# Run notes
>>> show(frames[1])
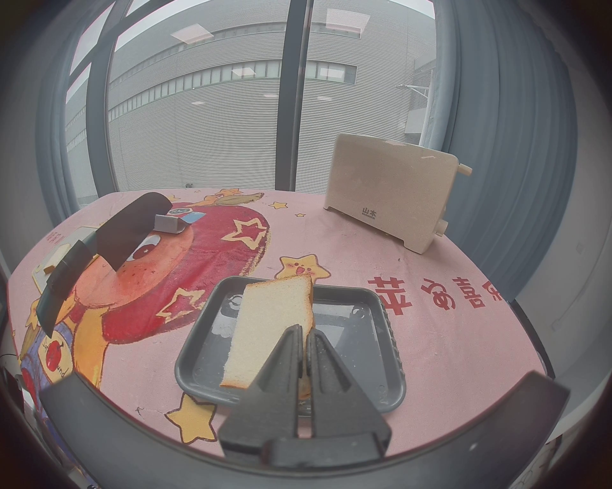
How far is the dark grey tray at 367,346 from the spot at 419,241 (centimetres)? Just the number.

20.1

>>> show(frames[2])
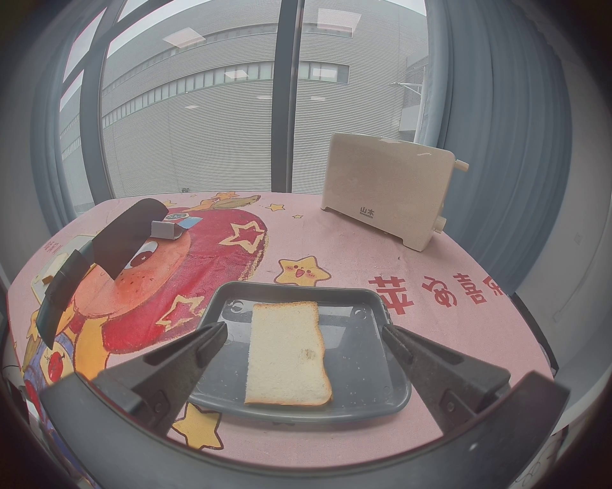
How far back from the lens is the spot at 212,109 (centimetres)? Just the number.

60.0

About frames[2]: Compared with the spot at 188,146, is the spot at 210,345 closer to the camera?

Yes

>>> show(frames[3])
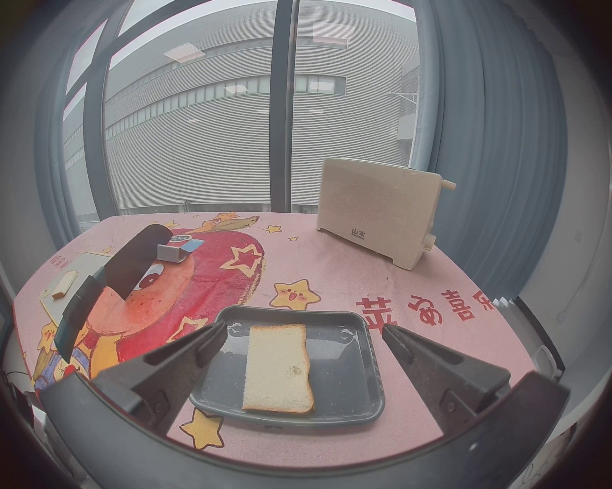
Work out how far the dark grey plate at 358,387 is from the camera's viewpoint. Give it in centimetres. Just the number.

11.1

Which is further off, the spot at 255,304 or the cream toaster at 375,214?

cream toaster at 375,214

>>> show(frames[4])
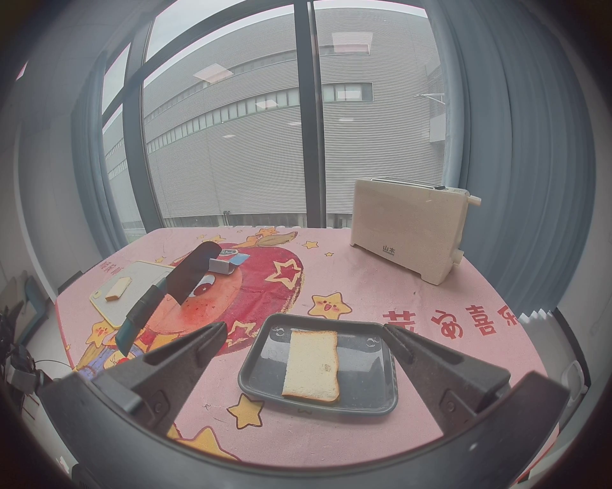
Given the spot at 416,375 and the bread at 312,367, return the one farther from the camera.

bread at 312,367

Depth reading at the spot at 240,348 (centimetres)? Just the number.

18.1

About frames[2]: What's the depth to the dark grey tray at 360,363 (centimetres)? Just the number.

10.6

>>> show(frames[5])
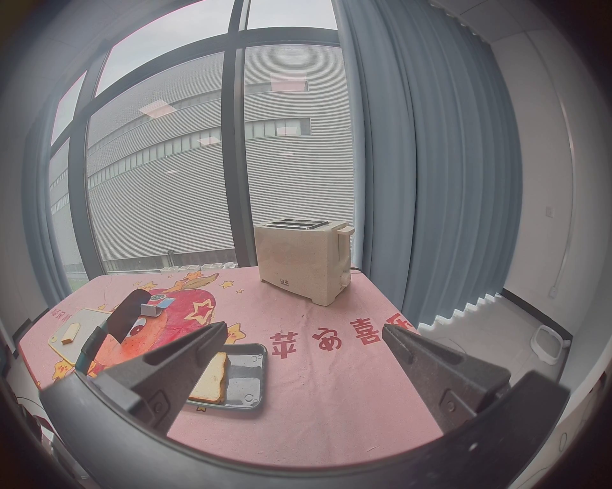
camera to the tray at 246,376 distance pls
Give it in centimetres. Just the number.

19.0

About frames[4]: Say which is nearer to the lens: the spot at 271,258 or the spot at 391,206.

spot at 391,206

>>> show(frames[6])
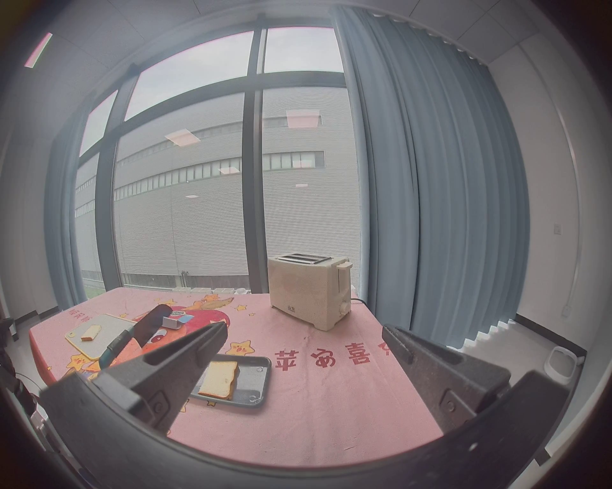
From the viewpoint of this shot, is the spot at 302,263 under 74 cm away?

Yes

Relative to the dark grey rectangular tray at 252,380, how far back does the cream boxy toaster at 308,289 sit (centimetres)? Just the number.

16.5

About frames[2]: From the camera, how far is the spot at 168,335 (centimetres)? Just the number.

10.9

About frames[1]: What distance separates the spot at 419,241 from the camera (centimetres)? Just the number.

23.8

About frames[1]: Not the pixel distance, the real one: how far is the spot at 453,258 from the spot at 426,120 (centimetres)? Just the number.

63.0

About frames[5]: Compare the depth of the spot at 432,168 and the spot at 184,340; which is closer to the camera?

spot at 184,340

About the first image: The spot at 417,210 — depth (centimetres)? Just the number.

22.6

